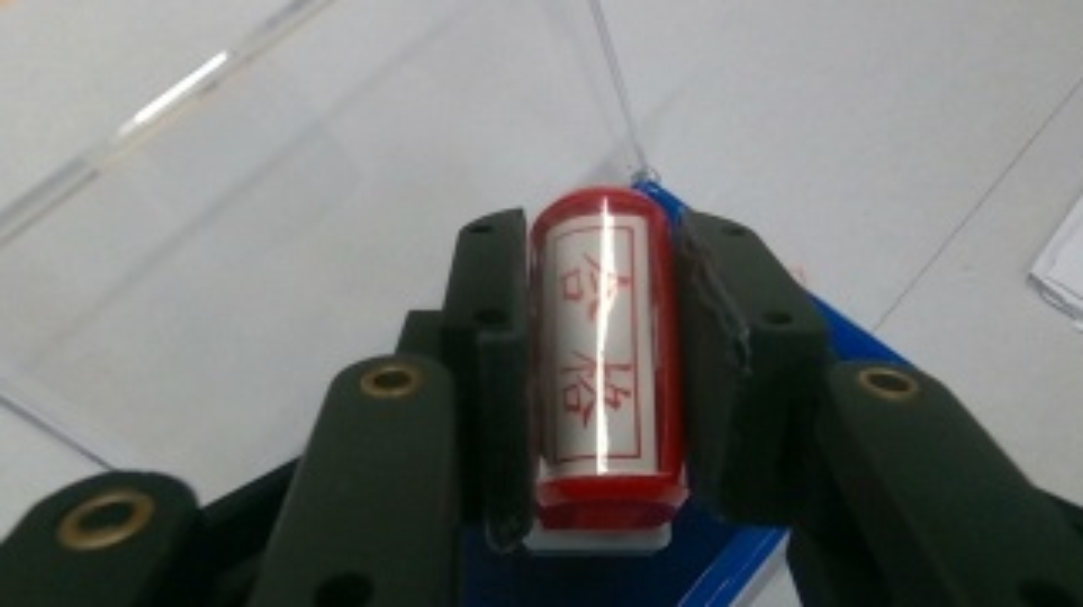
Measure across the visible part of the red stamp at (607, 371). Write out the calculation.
Actual size ≈ 5.4 cm
Endpoints: (604, 552), (612, 188)
Apparent size = sqrt((612 - 604)^2 + (552 - 188)^2) = 364 px
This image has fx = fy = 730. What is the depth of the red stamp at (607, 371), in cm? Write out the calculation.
Depth = focal length * actual size / apparent size = 730 * 5.4 / 364 = 10.8 cm
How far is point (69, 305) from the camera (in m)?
0.207
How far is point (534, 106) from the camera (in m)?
0.225
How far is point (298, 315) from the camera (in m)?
0.201
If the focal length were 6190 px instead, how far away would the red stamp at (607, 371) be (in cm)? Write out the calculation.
Depth = focal length * actual size / apparent size = 6190 * 5.4 / 364 = 91.8 cm
